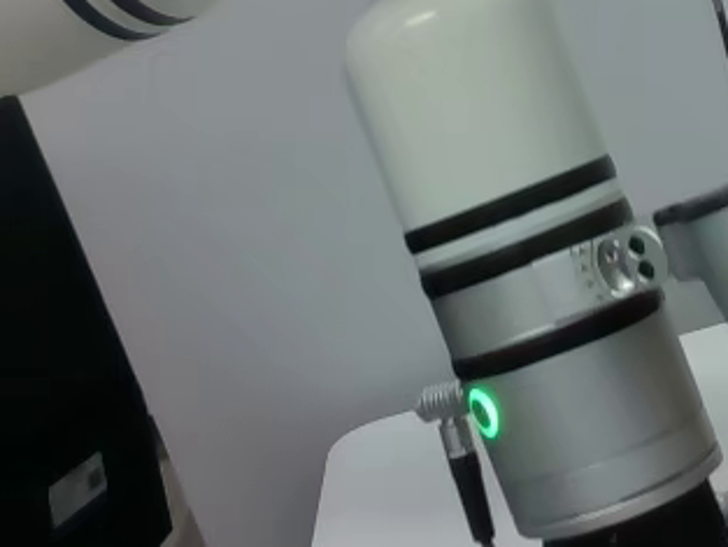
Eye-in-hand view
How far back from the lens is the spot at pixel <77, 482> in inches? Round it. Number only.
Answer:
39
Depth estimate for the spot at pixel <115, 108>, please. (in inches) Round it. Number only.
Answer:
32
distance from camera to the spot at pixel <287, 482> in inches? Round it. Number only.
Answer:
36
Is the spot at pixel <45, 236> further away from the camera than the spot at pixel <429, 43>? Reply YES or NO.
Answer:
YES.
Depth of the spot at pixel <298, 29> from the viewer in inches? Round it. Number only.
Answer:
31
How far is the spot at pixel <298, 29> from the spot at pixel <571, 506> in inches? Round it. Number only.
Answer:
19
